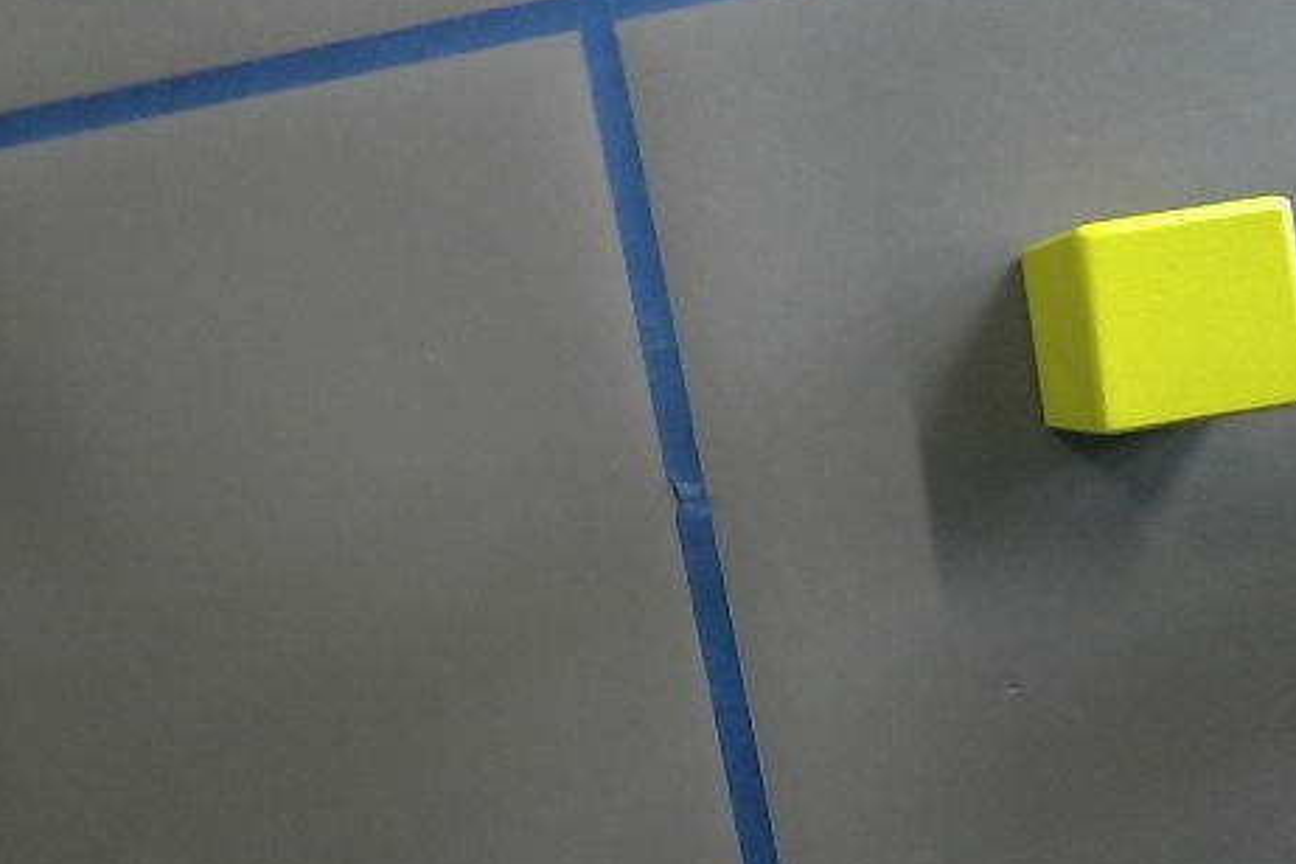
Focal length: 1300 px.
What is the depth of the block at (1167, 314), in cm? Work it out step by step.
True size ≈ 4.9 cm
Edge pixels: (1152, 213), (1183, 418)
Size in pixels = sqrt((1183 - 1152)^2 + (418 - 213)^2) = 207 px
Depth = focal length * true size / size in pixels = 1300 * 4.9 / 207 = 30.8 cm
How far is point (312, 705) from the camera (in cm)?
36.8
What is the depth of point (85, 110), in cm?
35.4
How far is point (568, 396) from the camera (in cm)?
35.9
